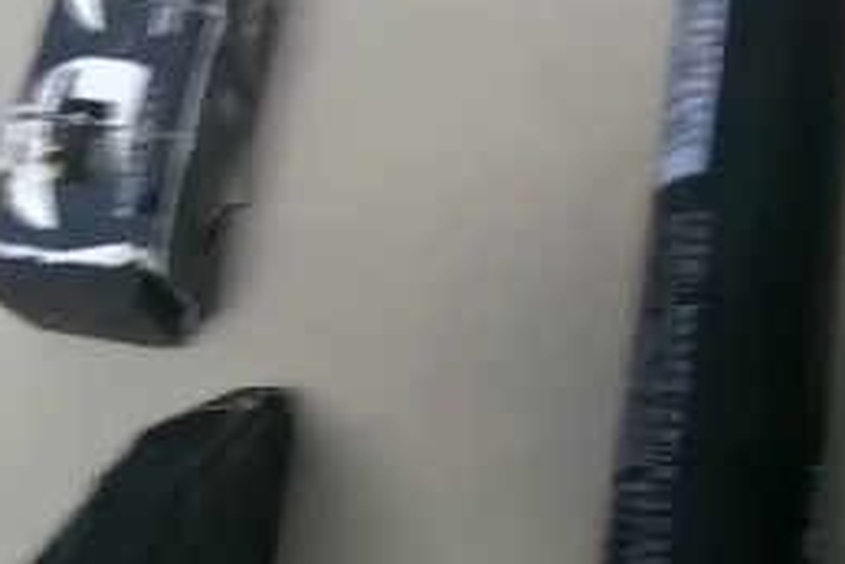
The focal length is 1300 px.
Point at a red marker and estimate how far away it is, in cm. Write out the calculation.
Position in the image: (718, 326)
Endpoints: (628, 396), (827, 413)
Apparent size = sqrt((827 - 628)^2 + (413 - 396)^2) = 200 px
Actual size: about 1.7 cm
Depth = focal length * actual size / apparent size = 1300 * 1.7 / 200 = 11.1 cm
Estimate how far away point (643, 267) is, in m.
0.118
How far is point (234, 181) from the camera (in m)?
0.125
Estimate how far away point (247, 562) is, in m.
0.106
